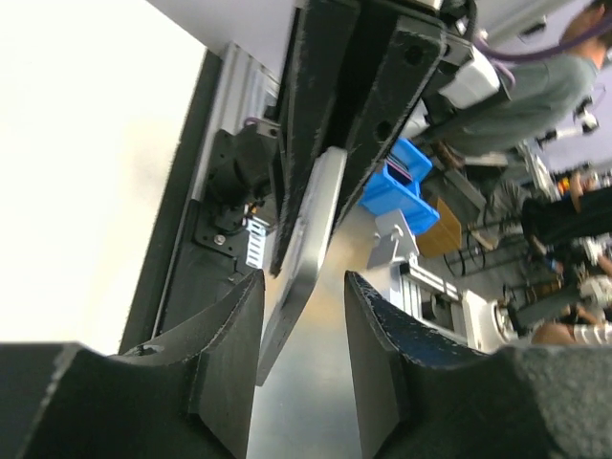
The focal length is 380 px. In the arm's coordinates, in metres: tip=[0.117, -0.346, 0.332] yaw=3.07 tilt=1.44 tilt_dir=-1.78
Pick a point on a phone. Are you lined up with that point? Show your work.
Phone: pixel (308, 239)
Where the gripper would land if lowered vertically: (59, 367)
Offset right in the picture ~ -0.011 m (measured in the arm's xy plane; from this camera angle, the point appears right of the landing spot)
Offset up in the picture ~ 0.008 m
Picture right, in the arm's axes = (cos(yaw), sin(yaw)) = (cos(3.07), sin(3.07)) = (-0.997, 0.072)
Picture up, in the arm's axes = (-sin(yaw), cos(yaw)) = (-0.072, -0.997)
Move = offset right * picture right + offset up * picture up = -0.011 * (-0.997, 0.072) + 0.008 * (-0.072, -0.997) = (0.010, -0.009) m
Goal = tip + move = (0.117, -0.346) + (0.010, -0.009) = (0.127, -0.355) m
Length of the move = sqrt(0.010**2 + (-0.009)**2) = 0.013 m
Lined up (within 0.02 m)? 0.013 < 0.02, so yes
